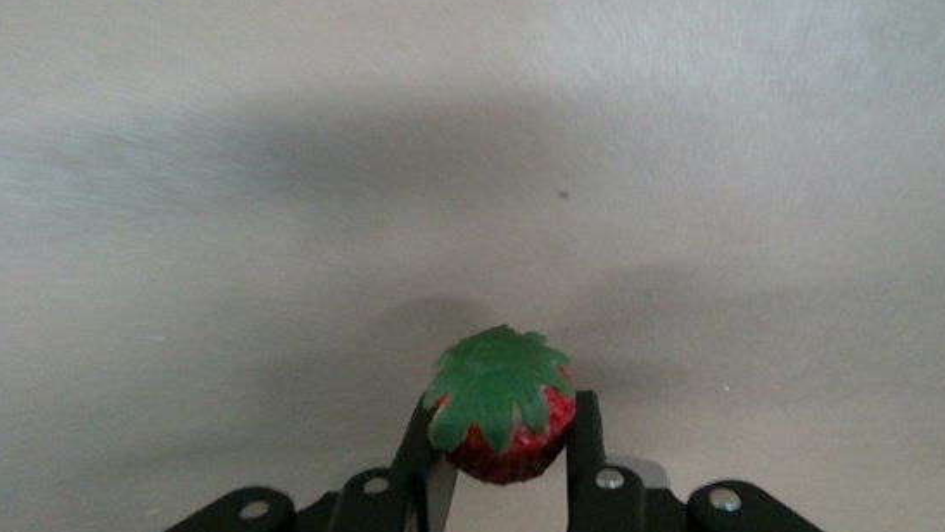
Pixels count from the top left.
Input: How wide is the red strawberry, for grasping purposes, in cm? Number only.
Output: 3.3
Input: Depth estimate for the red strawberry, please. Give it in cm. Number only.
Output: 13.4
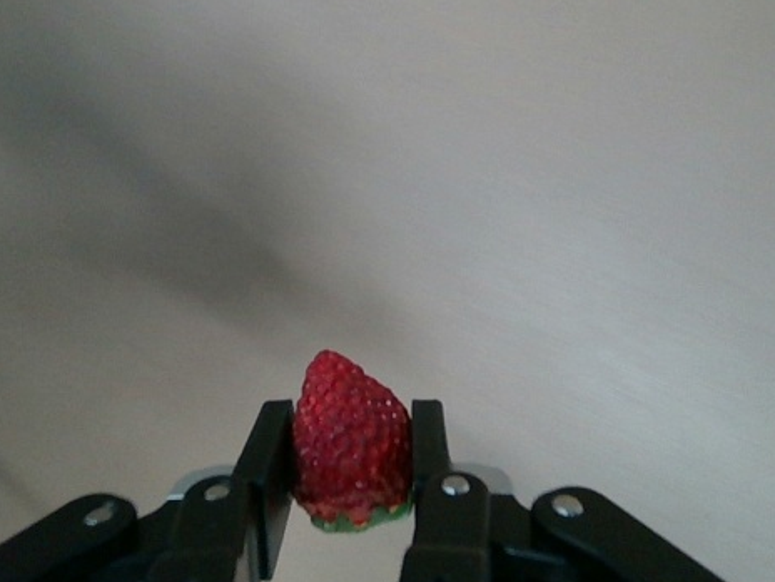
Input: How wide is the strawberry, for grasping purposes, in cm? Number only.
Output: 2.6
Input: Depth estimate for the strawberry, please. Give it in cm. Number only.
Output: 13.1
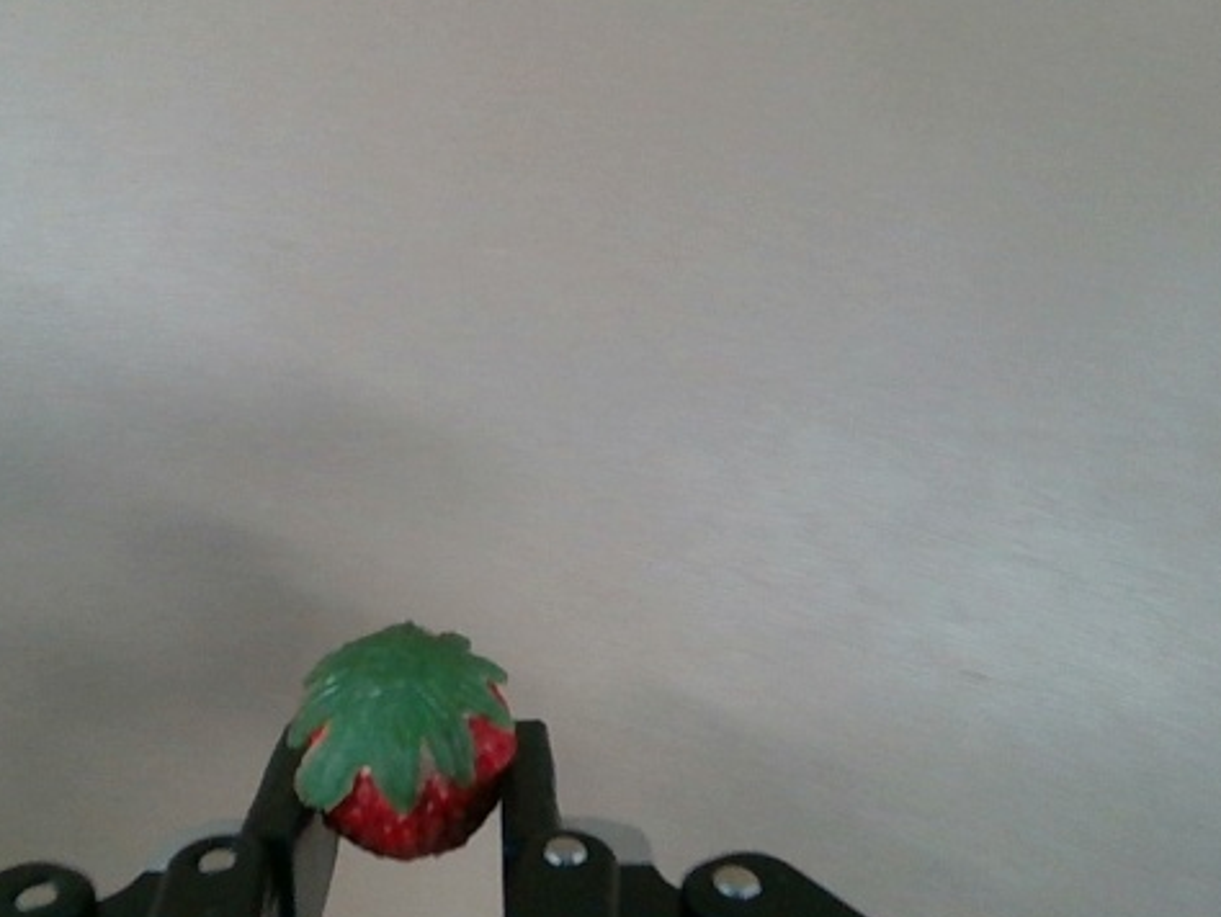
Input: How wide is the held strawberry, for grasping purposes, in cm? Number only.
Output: 3.3
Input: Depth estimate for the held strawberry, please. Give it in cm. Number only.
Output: 13.6
